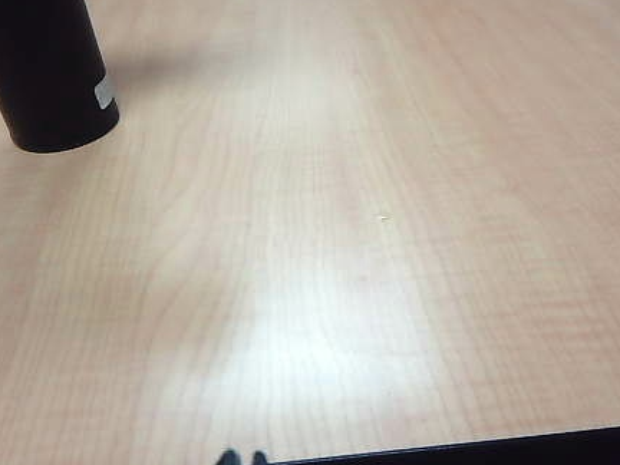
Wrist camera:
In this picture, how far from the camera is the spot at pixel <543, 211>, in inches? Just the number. 11.8
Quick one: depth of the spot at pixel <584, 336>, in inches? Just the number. 9.6
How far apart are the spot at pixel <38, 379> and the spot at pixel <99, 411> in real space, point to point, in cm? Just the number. 3.2
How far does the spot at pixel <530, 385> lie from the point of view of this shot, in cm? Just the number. 22.9
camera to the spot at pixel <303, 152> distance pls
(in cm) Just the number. 35.7
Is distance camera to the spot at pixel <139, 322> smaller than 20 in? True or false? true
